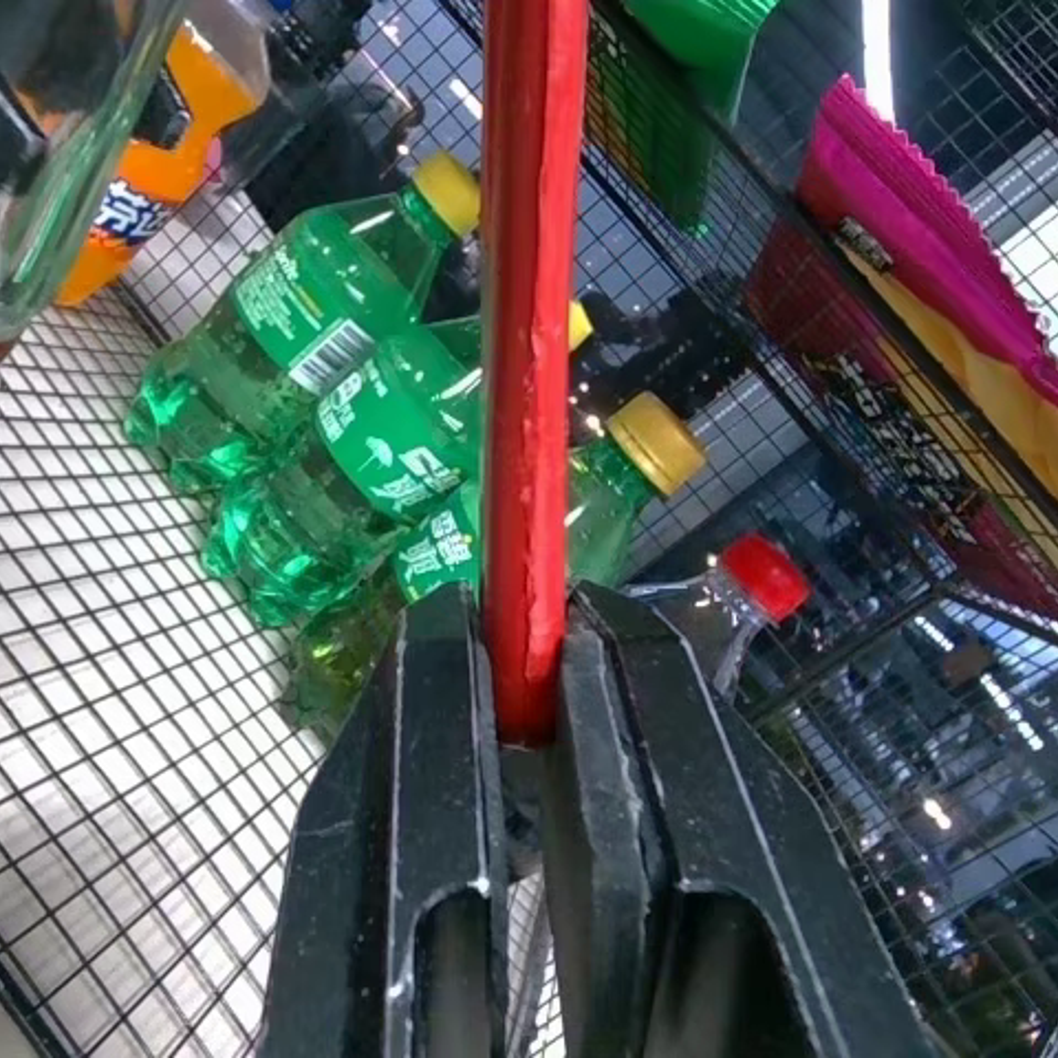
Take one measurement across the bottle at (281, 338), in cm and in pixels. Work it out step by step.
Real size: about 15.4 cm
Opposite edges: (162, 450), (463, 169)
Size in pixels = sqrt((463 - 162)^2 + (450 - 169)^2) = 412 px
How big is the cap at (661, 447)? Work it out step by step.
Real size: about 2.9 cm
Opposite edges: (627, 406), (688, 478)
Size in pixels = sqrt((688 - 627)^2 + (478 - 406)^2) = 94 px
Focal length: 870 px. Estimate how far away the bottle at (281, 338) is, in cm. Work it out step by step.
Depth = focal length * real size / size in pixels = 870 * 15.4 / 412 = 32.5 cm
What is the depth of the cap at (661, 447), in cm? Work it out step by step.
Depth = focal length * real size / size in pixels = 870 * 2.9 / 94 = 26.8 cm
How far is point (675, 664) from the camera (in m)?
0.079
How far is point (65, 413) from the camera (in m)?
0.315
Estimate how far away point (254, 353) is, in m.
0.315
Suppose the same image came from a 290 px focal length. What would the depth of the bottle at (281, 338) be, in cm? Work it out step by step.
Depth = focal length * real size / size in pixels = 290 * 15.4 / 412 = 10.8 cm
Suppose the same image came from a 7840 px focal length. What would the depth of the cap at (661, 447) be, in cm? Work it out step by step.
Depth = focal length * real size / size in pixels = 7840 * 2.9 / 94 = 241.9 cm
